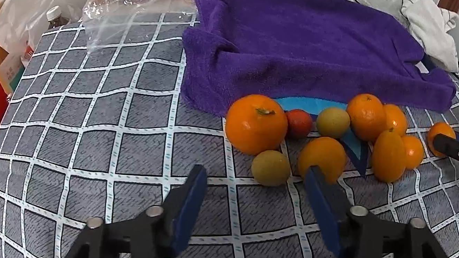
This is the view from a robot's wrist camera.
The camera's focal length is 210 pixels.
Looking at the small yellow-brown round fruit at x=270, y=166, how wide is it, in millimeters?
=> Approximately 24 mm.
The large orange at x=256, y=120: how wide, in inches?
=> Best guess: 1.6 in.
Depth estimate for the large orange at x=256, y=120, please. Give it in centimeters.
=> The depth is 13.0 cm.
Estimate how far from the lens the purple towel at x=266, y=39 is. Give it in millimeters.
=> Around 236 mm.
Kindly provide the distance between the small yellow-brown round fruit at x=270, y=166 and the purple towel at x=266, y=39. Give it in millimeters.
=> I get 162 mm.
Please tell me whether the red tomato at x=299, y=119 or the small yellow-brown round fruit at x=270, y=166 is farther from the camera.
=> The red tomato, it's more distant.
